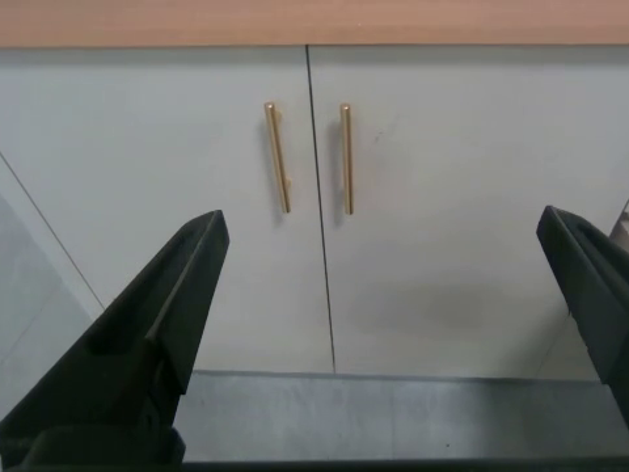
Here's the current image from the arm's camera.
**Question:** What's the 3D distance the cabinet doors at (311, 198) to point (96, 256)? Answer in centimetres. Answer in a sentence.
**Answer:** My estimate is 34.2cm.

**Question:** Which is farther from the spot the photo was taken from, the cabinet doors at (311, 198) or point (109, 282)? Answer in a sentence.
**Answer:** That would be point (109, 282).

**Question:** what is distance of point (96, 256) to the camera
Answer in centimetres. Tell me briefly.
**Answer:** Roughly 65.7cm from the viewpoint.

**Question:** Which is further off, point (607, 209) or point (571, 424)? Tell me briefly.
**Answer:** Point (571, 424), I'd say.

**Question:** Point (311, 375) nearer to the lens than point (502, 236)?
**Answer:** no

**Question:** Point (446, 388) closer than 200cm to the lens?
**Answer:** yes

